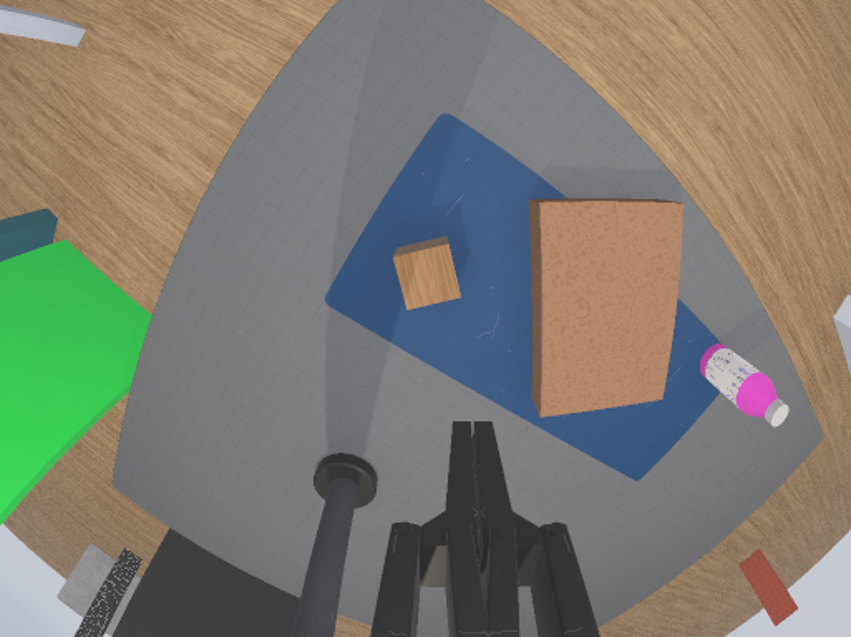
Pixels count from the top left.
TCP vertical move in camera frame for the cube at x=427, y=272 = up
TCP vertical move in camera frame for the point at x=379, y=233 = up
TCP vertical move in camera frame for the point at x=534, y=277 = up
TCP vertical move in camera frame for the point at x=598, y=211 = up
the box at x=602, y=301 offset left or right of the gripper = 5.8 inches right
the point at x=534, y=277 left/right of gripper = right
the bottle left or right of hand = right
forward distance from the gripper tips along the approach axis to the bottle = 8.7 inches
